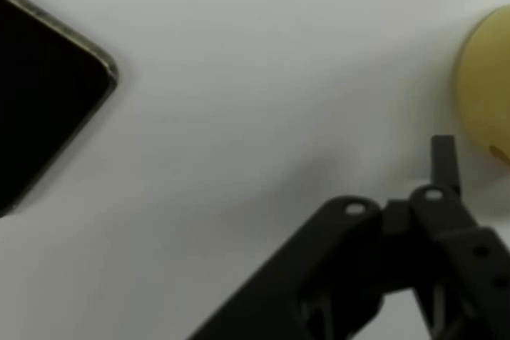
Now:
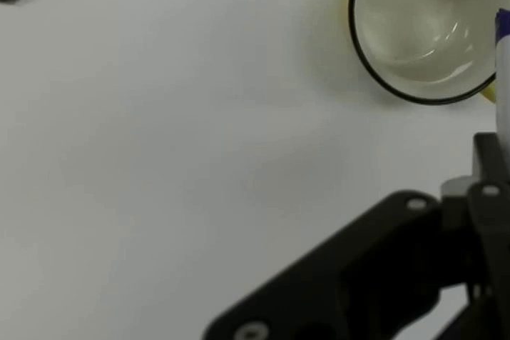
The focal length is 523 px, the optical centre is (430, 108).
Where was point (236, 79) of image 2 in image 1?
hidden
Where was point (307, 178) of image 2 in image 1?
hidden
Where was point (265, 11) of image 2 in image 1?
[357, 122]
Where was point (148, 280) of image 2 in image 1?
out of view
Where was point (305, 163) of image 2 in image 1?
hidden
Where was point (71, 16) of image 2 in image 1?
[100, 205]
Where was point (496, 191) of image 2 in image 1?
on the gripper
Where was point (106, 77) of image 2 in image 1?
[166, 270]
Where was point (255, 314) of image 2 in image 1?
on the gripper
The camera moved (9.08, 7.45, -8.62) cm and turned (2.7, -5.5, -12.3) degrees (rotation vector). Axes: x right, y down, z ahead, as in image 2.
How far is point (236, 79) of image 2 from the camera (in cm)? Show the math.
Same point in image 1: hidden, so can't triangulate
Depth: about 33.4 cm
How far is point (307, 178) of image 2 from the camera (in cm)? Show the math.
Same point in image 1: hidden, so can't triangulate
Depth: about 36.2 cm
